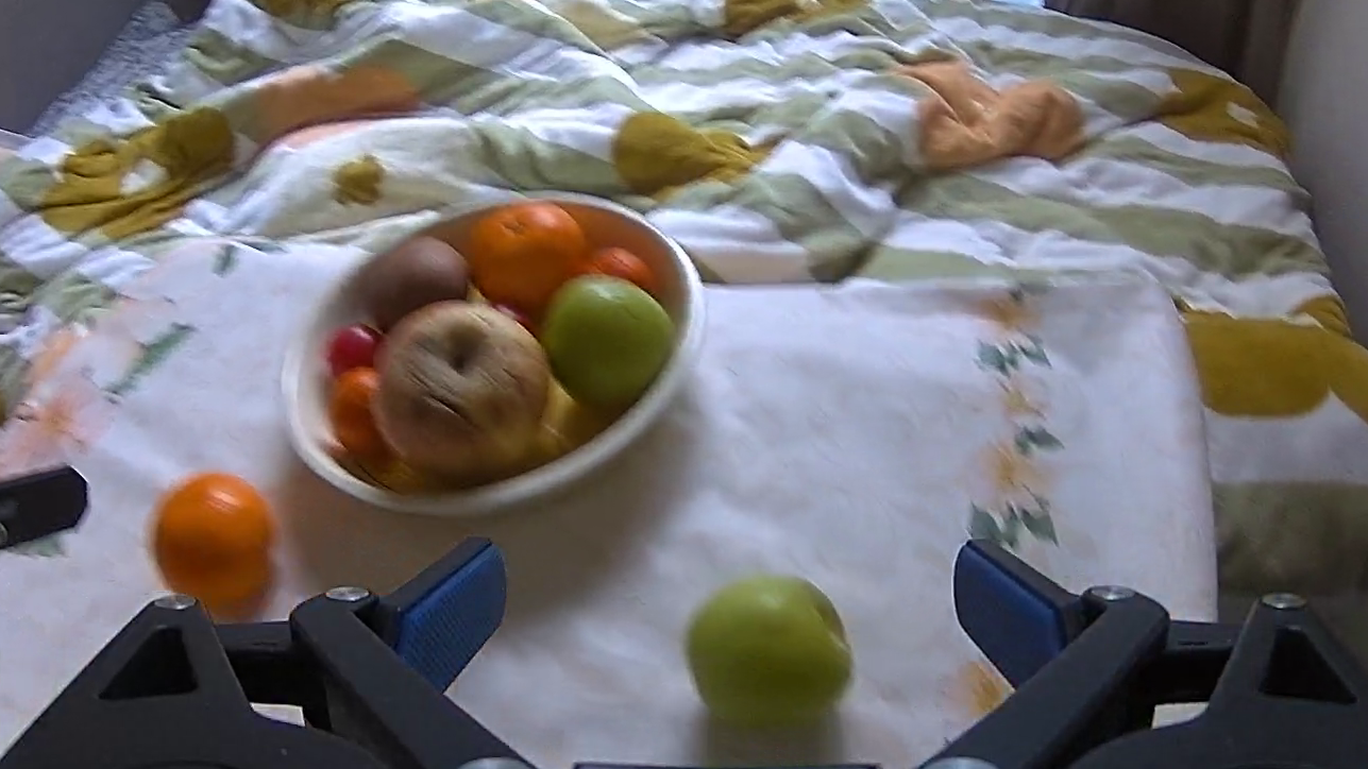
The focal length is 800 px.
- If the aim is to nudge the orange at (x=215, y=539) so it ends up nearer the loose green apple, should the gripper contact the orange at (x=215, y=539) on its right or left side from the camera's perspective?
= left
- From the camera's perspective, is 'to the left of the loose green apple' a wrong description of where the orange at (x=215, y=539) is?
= no
